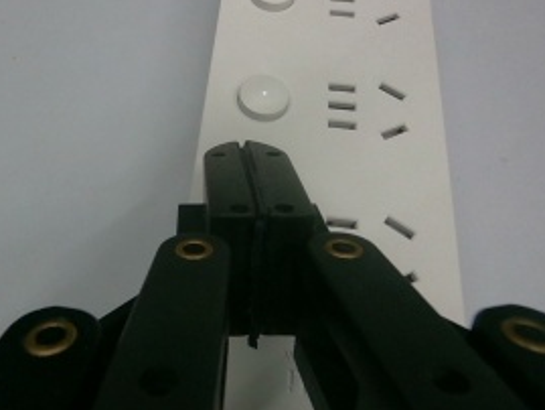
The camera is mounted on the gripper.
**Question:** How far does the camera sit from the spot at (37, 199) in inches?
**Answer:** Approximately 5.4 inches.

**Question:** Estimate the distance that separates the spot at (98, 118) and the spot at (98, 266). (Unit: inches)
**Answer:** Straight line: 2.2 inches.

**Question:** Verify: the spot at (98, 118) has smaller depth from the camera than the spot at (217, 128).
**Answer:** nope

